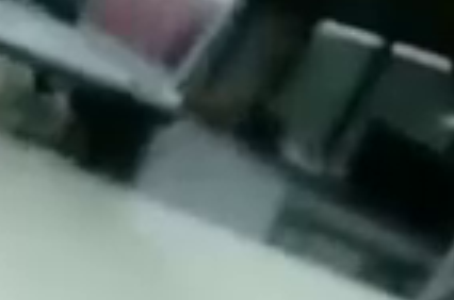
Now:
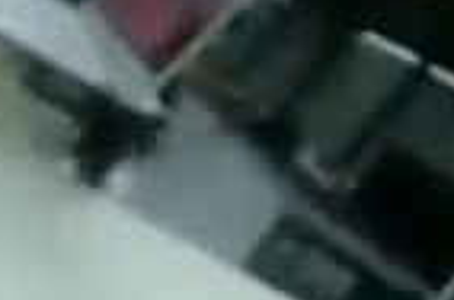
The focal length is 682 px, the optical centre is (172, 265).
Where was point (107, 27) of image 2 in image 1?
[110, 37]
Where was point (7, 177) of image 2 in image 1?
[54, 184]
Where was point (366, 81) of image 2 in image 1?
[334, 69]
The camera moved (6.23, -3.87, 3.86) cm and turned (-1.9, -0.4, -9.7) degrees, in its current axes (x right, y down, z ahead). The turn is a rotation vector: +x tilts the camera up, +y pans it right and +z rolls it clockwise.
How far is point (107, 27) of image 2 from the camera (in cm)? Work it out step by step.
In image 1: (110, 37)
Lens distortion: too large to triangulate
Depth by eye ~ 81.4 cm
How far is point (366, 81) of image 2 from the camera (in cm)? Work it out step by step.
In image 1: (334, 69)
Lens distortion: too large to triangulate
Depth by eye ~ 382.0 cm
